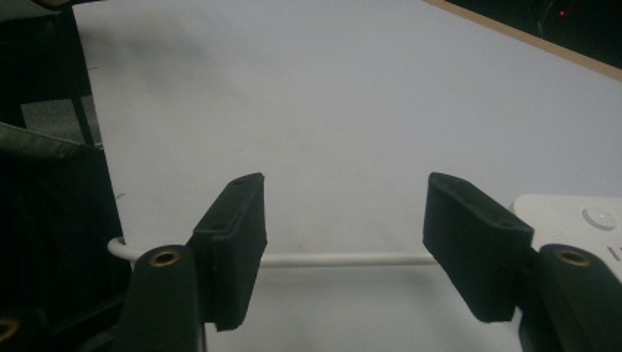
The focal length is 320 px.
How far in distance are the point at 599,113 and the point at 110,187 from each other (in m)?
0.411

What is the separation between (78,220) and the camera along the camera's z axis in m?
0.247

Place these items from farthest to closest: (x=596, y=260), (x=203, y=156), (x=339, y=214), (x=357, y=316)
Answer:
(x=203, y=156) → (x=339, y=214) → (x=357, y=316) → (x=596, y=260)

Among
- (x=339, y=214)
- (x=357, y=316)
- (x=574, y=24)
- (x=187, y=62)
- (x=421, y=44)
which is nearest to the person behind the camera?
(x=357, y=316)

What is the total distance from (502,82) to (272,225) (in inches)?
11.43

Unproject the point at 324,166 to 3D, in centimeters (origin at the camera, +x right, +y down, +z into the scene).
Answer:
(1.1, -0.8, 23.2)

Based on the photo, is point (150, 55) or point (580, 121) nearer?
point (580, 121)

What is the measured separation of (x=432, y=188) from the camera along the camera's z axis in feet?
0.311

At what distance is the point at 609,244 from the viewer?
0.500ft

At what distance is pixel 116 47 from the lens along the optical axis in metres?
0.353

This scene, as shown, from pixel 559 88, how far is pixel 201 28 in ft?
1.354

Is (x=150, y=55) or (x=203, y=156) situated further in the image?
(x=150, y=55)

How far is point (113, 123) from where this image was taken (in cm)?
25.6

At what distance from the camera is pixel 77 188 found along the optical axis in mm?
283

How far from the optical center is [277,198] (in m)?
0.208

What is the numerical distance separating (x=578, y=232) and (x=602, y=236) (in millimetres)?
11

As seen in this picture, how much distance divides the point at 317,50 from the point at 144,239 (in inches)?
11.19

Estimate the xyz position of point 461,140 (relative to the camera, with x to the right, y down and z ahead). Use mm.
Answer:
(124, -30, 260)

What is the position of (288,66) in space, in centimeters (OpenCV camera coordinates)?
(-2.3, -11.8, 33.9)

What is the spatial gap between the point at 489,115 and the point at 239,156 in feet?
0.733

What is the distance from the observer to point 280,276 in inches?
6.65

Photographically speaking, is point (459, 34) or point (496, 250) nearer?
point (496, 250)

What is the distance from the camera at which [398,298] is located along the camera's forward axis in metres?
0.163
